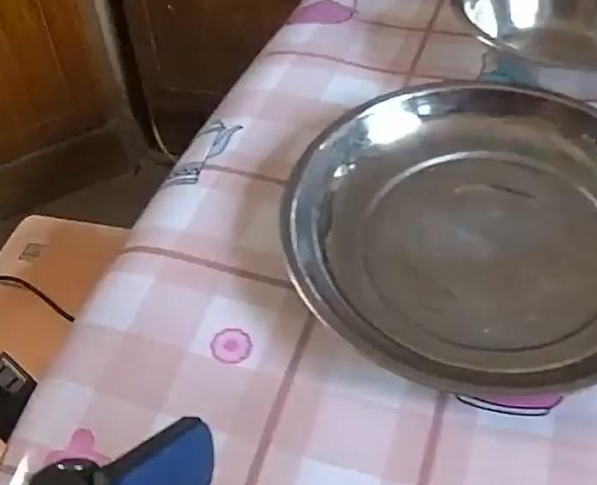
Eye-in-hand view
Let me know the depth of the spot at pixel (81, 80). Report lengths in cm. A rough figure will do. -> Maybe 102 cm.
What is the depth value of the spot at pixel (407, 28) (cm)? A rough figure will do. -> That's 50 cm.
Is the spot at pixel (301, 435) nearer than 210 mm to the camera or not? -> Nope.
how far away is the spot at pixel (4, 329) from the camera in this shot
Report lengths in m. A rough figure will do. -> About 0.51 m.
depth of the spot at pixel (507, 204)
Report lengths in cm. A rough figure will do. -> It's roughly 35 cm from the lens.
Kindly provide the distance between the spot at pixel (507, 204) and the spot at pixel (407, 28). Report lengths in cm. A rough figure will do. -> Roughly 21 cm.
